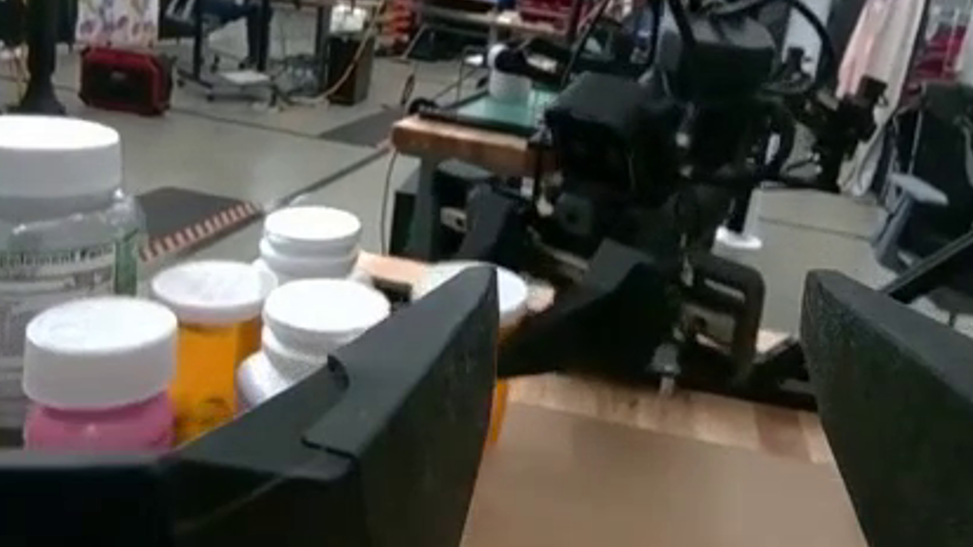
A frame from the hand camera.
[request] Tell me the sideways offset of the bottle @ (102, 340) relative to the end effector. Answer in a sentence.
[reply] The lateral move that lines the hand up with the bottle @ (102, 340) is 15.1 centimetres to the left.
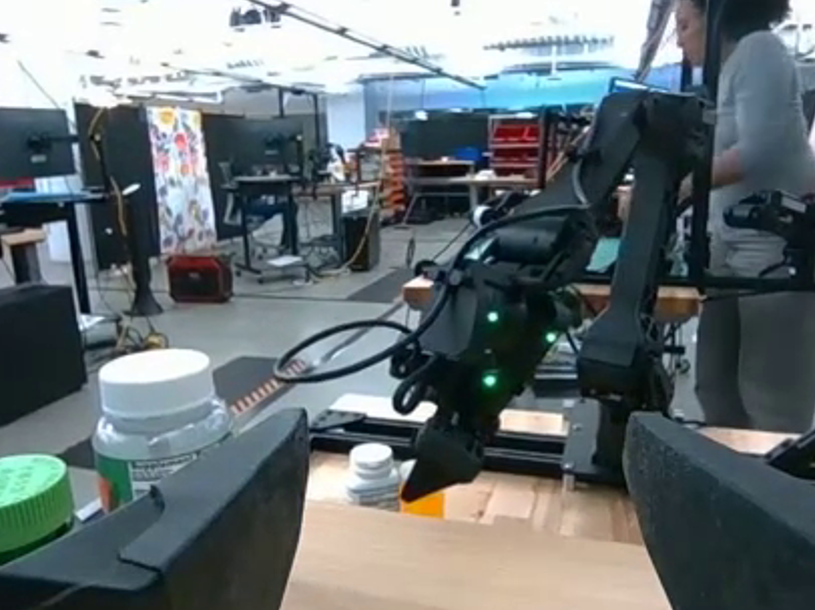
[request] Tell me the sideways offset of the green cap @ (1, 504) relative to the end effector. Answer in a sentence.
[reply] The lateral move that lines the hand up with the green cap @ (1, 504) is 15.7 centimetres to the left.
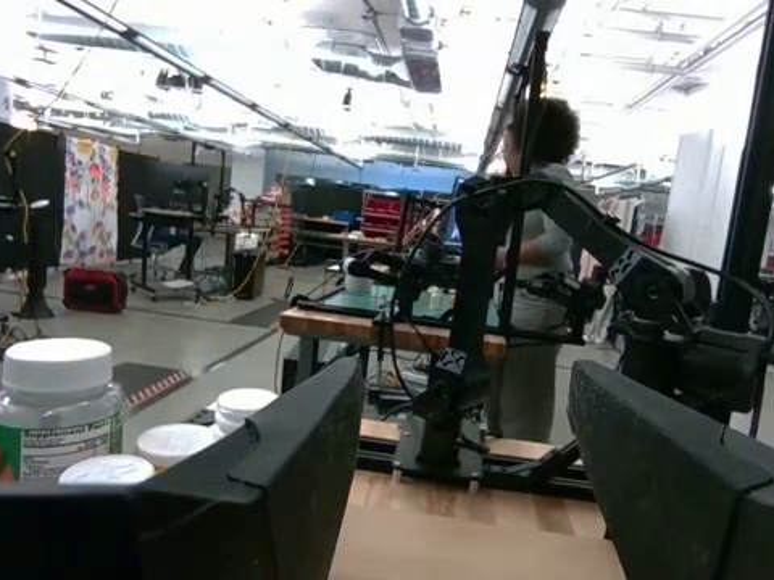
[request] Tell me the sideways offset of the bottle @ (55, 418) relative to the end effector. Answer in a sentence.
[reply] The lateral move that lines the hand up with the bottle @ (55, 418) is 20.7 centimetres to the left.
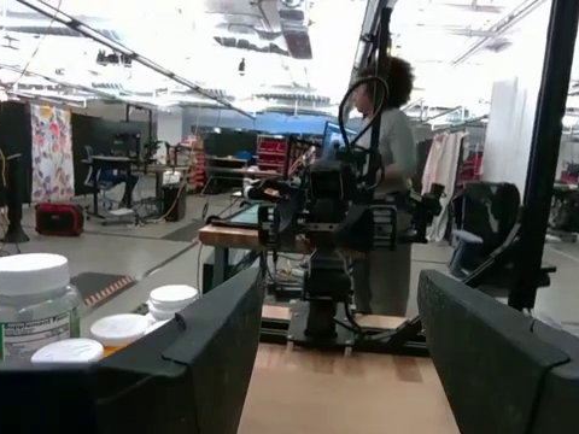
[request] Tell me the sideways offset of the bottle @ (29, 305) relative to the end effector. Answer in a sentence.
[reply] The lateral move that lines the hand up with the bottle @ (29, 305) is 20.9 centimetres to the left.
